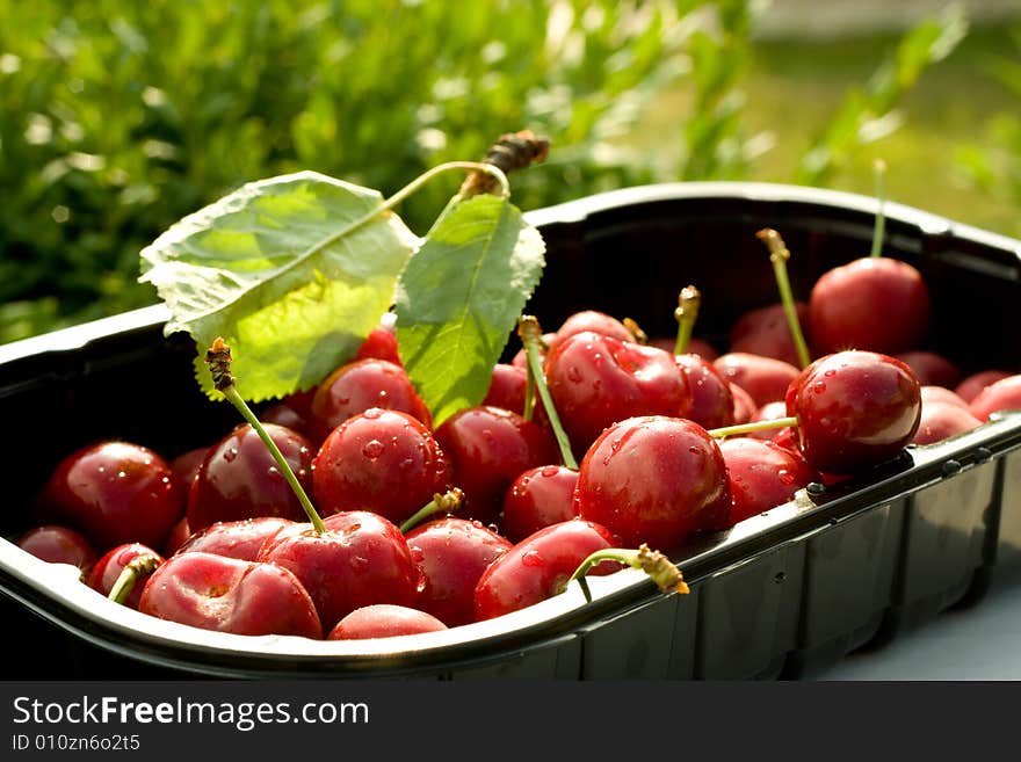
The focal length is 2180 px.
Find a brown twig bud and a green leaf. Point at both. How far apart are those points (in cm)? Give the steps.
Brown twig bud: at (507, 159), depth ≈ 36.6 cm
Green leaf: at (281, 276), depth ≈ 33.9 cm
Gap in the image plane ≈ 4.1 cm
Depth gap = 36.6 - 33.9 = 2.7 cm
Total distance = √(gap in the image plane² + depth gap²) = √(4.1² + 2.7²) = 4.9 cm
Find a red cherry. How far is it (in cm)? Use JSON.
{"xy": [231, 596], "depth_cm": 27.8}
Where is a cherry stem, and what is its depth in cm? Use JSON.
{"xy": [238, 401], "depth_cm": 30.1}
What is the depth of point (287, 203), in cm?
34.5
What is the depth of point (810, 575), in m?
0.29
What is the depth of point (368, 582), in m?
0.29
